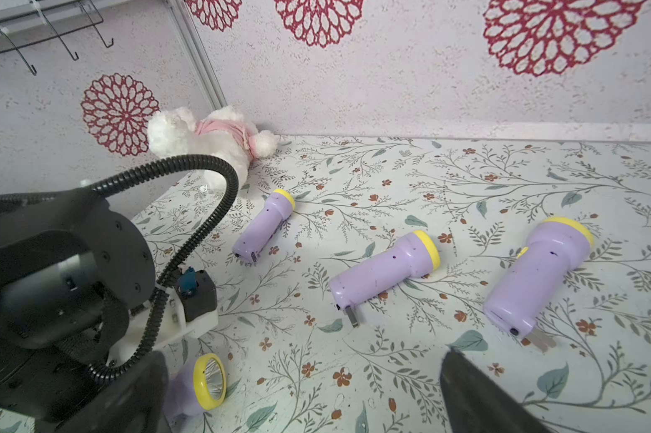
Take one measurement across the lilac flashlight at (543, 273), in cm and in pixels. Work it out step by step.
True span: about 12.3 cm
Edges: (513, 335), (571, 220)
Span in the image = sqrt((571 - 513)^2 + (335 - 220)^2) = 129 px
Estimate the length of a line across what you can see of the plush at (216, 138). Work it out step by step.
True span: about 23.8 cm
Edges: (152, 116), (267, 156)
Span in the image = sqrt((267 - 152)^2 + (156 - 116)^2) = 122 px
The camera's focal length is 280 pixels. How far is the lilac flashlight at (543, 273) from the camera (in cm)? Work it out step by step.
Distance = focal length * true span / span in the image = 280 * 12.3 / 129 = 26.7 cm
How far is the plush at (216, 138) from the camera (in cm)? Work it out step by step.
Distance = focal length * true span / span in the image = 280 * 23.8 / 122 = 54.6 cm
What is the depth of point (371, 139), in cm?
58.8
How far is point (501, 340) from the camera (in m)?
0.25
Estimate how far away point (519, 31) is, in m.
0.41
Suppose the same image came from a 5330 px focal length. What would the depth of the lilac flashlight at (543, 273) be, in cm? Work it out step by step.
Distance = focal length * true span / span in the image = 5330 * 12.3 / 129 = 508.2 cm
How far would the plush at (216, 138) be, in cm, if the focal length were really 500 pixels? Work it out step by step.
Distance = focal length * true span / span in the image = 500 * 23.8 / 122 = 97.5 cm
